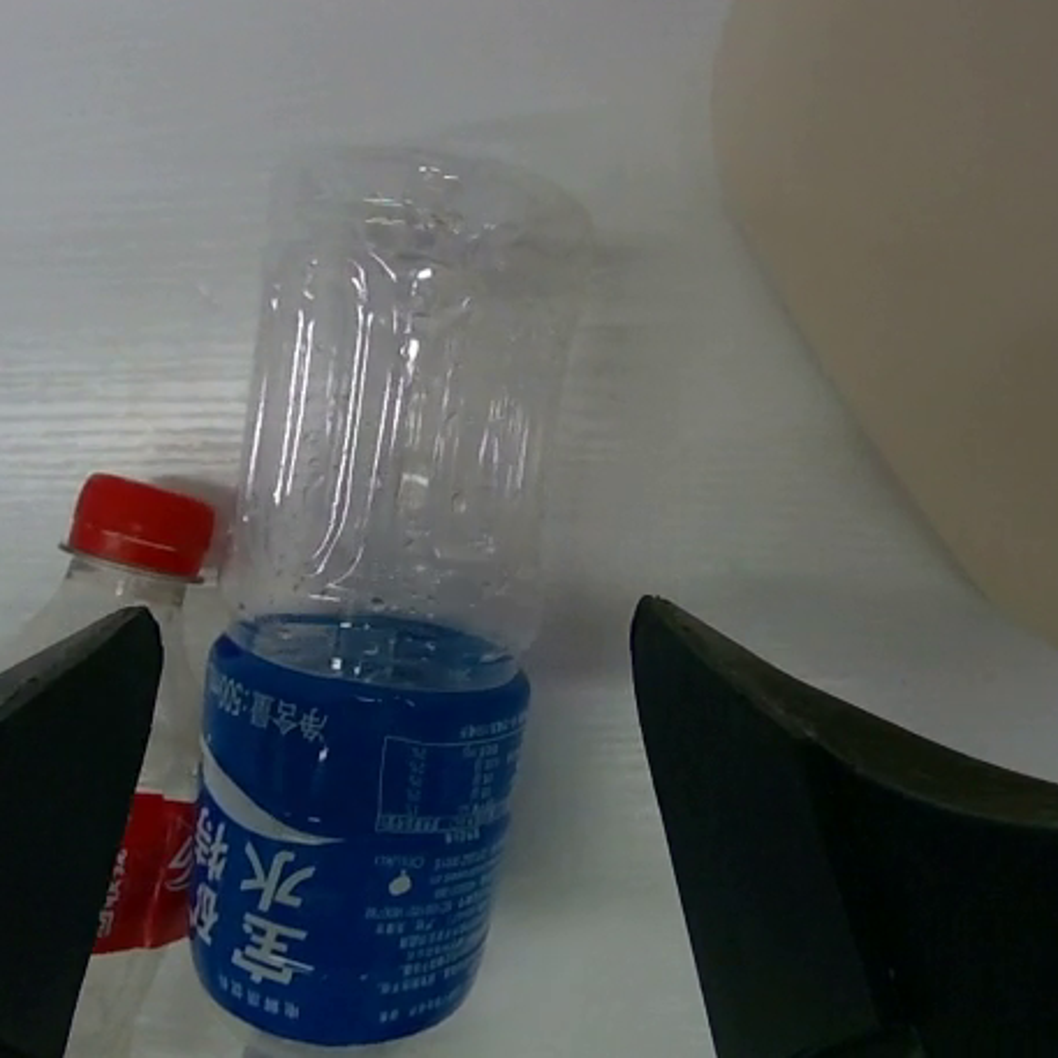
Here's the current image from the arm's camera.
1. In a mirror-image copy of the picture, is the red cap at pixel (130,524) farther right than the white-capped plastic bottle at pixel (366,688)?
yes
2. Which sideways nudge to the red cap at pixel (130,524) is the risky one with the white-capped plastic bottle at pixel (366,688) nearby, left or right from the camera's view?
right
